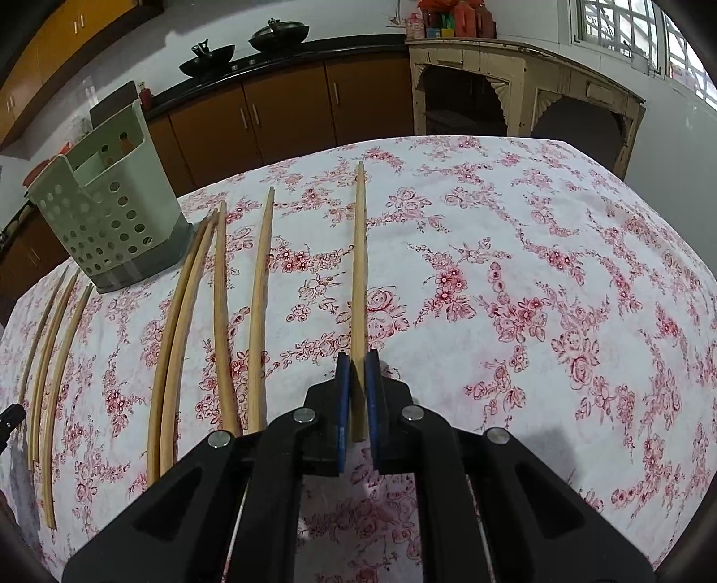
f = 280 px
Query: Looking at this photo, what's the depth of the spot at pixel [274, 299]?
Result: Roughly 6.5 inches.
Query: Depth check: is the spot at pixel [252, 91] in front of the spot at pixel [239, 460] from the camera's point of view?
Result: No.
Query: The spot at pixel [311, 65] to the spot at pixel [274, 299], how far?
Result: Roughly 49.8 inches.
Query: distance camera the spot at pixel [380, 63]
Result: Roughly 37.8 inches.
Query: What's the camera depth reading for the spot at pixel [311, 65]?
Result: Roughly 35.9 inches.
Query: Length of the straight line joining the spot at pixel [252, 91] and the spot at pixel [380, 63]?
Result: Roughly 23.5 inches.
